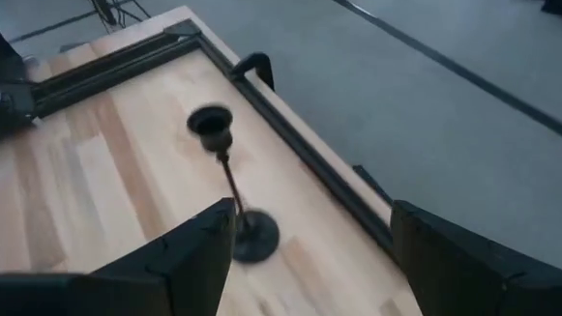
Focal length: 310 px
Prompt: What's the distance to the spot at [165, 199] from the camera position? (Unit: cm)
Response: 42.2 cm

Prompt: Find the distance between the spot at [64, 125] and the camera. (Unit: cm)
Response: 52.4 cm

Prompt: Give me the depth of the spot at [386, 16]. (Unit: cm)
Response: 205.7 cm

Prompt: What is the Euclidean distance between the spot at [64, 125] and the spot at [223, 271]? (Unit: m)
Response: 0.561 m

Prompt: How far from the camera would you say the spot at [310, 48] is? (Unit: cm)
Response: 191.9 cm

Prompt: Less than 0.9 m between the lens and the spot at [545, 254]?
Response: No

